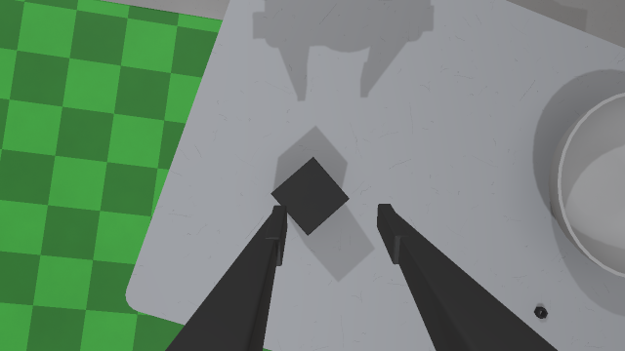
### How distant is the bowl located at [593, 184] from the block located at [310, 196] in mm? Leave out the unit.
290

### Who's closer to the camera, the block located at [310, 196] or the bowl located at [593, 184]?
block

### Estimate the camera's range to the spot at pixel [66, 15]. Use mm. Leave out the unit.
279

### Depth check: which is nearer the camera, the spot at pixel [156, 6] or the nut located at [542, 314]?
nut located at [542, 314]

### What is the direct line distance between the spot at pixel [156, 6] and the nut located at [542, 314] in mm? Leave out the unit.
1105

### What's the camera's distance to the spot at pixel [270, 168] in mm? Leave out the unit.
291

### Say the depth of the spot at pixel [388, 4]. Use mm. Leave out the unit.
303

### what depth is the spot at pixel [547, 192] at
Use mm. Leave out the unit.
314

